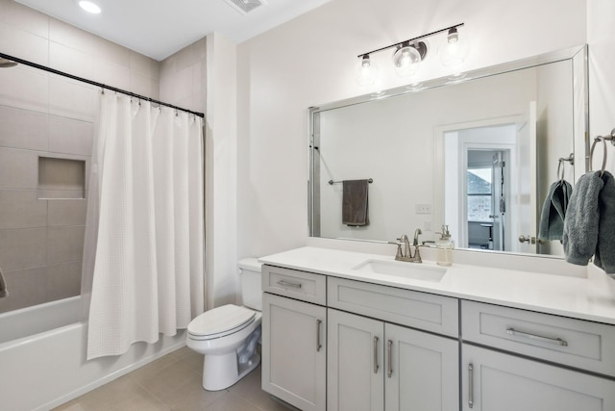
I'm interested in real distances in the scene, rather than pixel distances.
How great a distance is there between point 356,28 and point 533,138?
125 centimetres

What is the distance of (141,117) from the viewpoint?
2.03 metres

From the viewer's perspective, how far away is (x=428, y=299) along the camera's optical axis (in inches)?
43.3

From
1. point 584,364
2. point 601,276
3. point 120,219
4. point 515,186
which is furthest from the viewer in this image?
point 120,219

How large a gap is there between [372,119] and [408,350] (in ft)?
4.46

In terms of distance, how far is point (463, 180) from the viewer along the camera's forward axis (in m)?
1.52

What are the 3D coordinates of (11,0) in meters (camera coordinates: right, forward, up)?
(-2.12, 1.96, 1.47)

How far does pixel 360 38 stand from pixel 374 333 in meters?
1.78

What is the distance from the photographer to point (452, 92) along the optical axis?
5.07 ft

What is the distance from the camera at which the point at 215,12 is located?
6.97ft

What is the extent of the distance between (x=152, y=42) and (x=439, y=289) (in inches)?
119

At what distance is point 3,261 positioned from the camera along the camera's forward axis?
77.0 inches

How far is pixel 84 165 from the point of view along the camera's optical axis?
2381mm

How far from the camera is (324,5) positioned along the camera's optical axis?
6.47ft

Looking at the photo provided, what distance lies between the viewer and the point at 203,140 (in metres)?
2.44

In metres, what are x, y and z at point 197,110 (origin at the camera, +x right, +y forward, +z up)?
(-1.00, 2.50, 0.87)

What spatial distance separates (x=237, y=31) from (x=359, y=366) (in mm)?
2612

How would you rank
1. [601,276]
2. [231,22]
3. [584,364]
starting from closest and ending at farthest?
[584,364], [601,276], [231,22]

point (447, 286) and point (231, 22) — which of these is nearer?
point (447, 286)

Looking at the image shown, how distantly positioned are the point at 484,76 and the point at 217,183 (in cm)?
203

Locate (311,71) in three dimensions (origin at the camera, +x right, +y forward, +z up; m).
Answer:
(0.03, 2.04, 1.00)

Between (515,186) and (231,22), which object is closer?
(515,186)

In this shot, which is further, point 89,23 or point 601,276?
point 89,23
